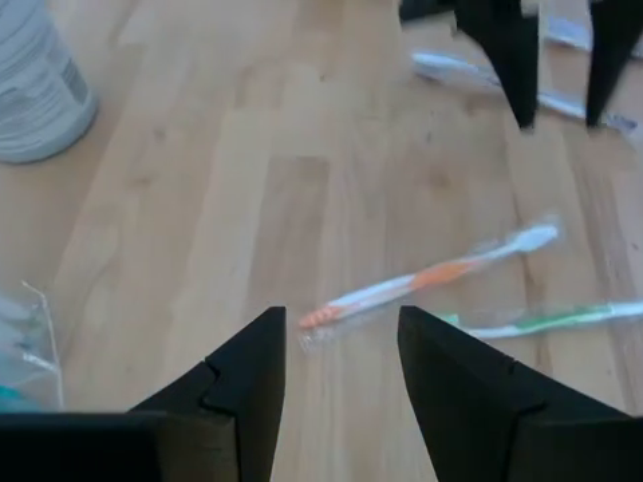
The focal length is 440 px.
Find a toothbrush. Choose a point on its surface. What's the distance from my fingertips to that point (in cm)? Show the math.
Where the fingertips would meet: at (340, 321), depth ≈ 11.0 cm
Toothbrush: at (529, 240), depth ≈ 30.2 cm
Forward = object depth - fingertip depth = 30.2 - 11.0 = 19.2 cm
Right of the fingertips ≈ 15.1 cm
Down from the fingertips ≈ -2.2 cm
Distance = sqrt(forward^2 + right^2 + down^2) = sqrt(19.2^2 + 15.1^2 + (-2.2)^2) = 24.5 cm
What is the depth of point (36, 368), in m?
0.279
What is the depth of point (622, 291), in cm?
28.2
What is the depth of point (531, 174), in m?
0.328
